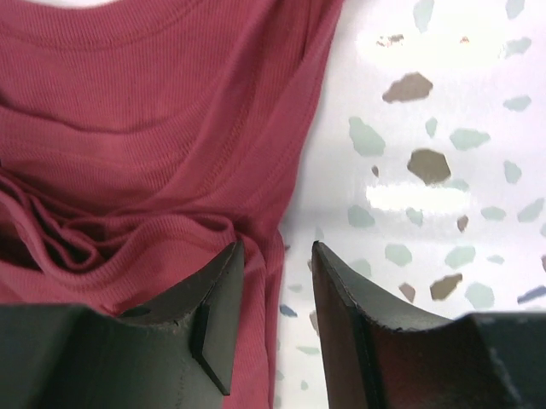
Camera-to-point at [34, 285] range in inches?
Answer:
6.8
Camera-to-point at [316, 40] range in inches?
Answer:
5.3
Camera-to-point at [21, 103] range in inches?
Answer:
6.7
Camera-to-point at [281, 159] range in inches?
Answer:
6.1
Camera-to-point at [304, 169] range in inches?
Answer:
6.6
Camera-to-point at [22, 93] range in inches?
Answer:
6.6
